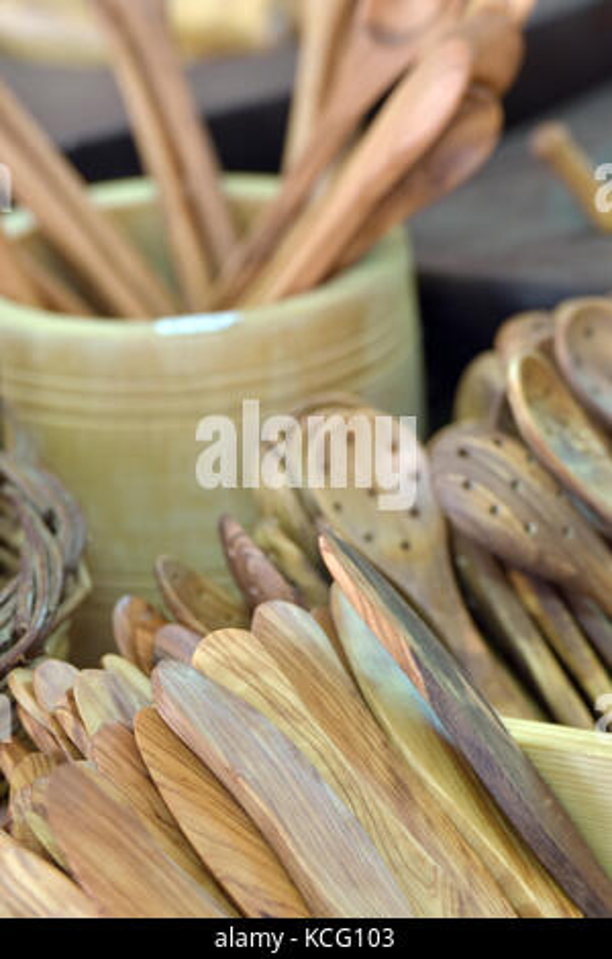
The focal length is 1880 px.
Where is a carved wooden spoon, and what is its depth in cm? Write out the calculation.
Pixel: (421, 566)
Edge pixels: (339, 425), (525, 717)
Apparent size = √((525 − 339)² + (717 − 425)²) = 346 px
Actual size ≈ 14.3 cm
Distance from the camera = focal length × actual size ÷ apparent size = 1880 × 14.3 ÷ 346 = 77.7 cm
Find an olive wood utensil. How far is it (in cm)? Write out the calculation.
Pixel: (445, 770)
Edge pixels: (335, 586), (551, 917)
Apparent size = √((551 − 335)² + (917 − 586)²) = 395 px
Actual size ≈ 13.7 cm
Distance from the camera = focal length × actual size ÷ apparent size = 1880 × 13.7 ÷ 395 = 65.2 cm
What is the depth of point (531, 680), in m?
0.766
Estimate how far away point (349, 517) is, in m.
0.780
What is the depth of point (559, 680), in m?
0.752
